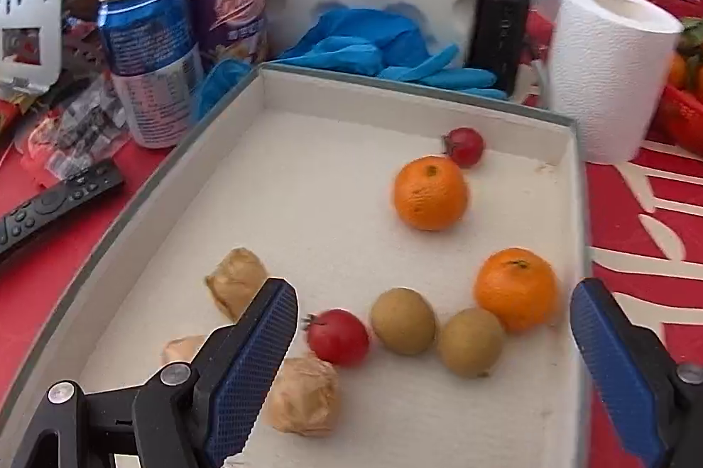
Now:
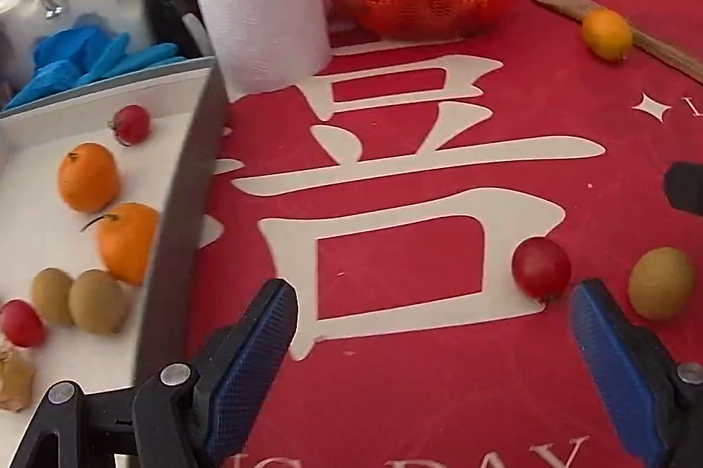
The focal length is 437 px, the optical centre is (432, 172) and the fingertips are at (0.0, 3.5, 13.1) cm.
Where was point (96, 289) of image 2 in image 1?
[485, 333]
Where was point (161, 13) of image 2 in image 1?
[494, 40]
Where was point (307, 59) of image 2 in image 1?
[631, 146]
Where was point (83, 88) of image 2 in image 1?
[400, 84]
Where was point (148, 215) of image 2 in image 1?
[545, 269]
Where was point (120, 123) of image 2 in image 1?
[458, 143]
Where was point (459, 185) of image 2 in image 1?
out of view
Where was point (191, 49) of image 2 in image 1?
[508, 87]
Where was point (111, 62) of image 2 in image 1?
[433, 69]
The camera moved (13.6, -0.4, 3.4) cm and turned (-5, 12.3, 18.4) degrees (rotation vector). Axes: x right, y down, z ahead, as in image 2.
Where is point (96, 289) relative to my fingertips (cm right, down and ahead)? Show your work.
Same point in image 1: (485, 333)
Lens distortion: too large to triangulate
Depth ≈ 12.9 cm
Right of the camera ≈ -13.1 cm
Down from the camera ≈ 4.6 cm
From the fingertips = (right, down, depth) − fingertips = (-13.1, 4.6, 12.9) − (0.0, 3.5, 13.1) = (-13.1, 1.1, -0.2) cm
Would the fingertips close on that exact spot? no
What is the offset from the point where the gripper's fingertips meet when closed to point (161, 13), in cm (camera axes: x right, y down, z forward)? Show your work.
Same point in image 1: (494, 40)
Lens distortion: too large to triangulate
Depth ≈ 25.0 cm
Right of the camera ≈ -19.1 cm
Down from the camera ≈ -11.2 cm
From the fingertips = (right, down, depth) − fingertips = (-19.1, -11.2, 25.0) − (0.0, 3.5, 13.1) = (-19.1, -14.7, 11.9) cm
Would the fingertips close on that exact spot? no
